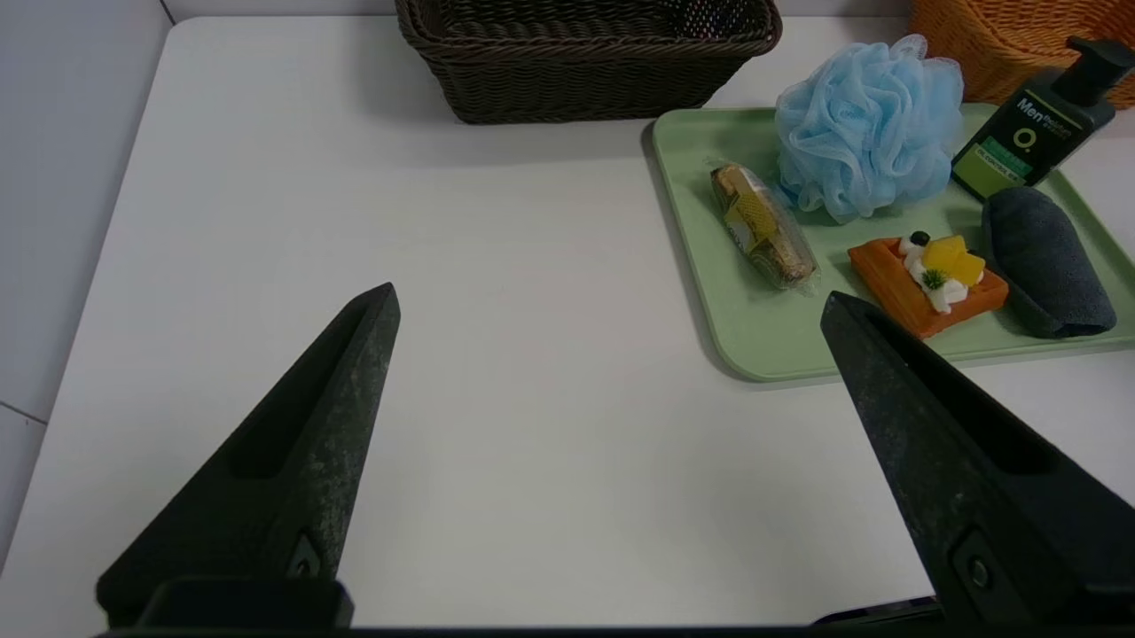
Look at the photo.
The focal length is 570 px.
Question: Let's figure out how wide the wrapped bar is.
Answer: 1.7 inches

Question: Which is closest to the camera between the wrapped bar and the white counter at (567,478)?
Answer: The white counter

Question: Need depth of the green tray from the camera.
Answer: 16.1 inches

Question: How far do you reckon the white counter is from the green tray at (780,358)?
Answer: 6.9 inches

